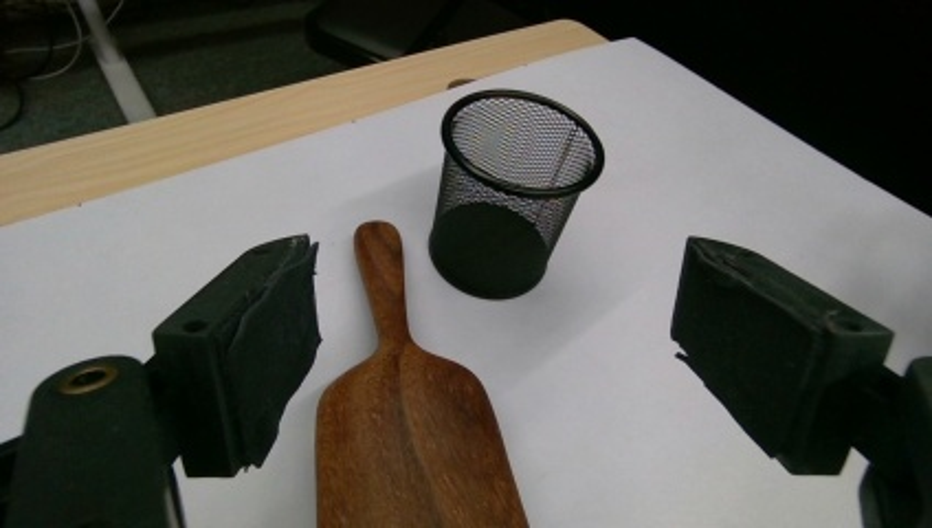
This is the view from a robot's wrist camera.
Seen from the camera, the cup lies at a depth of 12.4 inches.
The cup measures 3.0 inches across.
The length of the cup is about 5.0 inches.
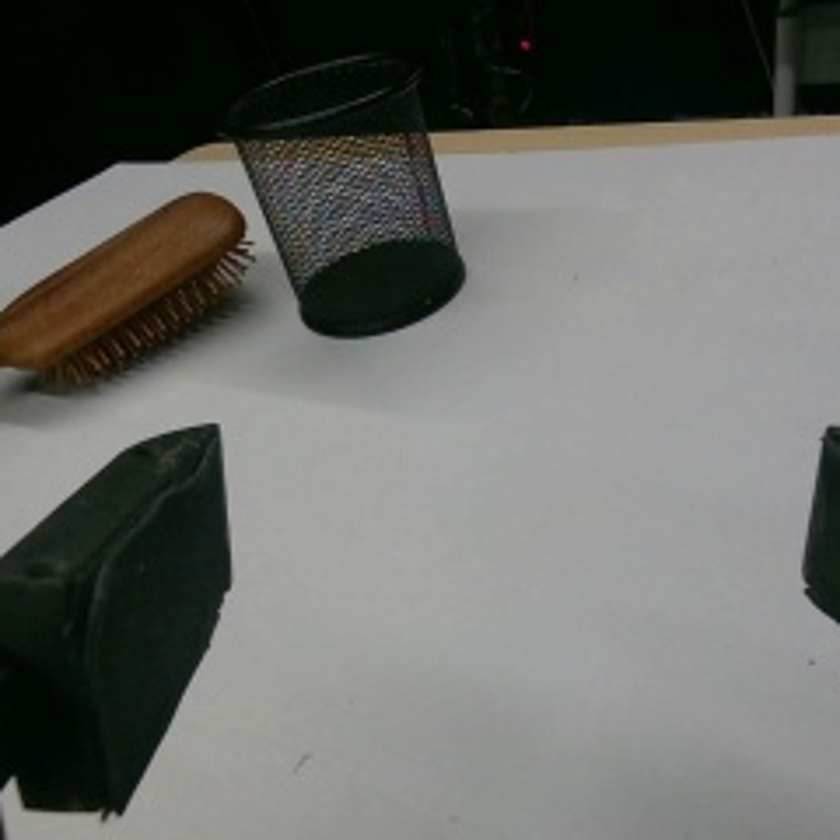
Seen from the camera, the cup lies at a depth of 11.3 inches.
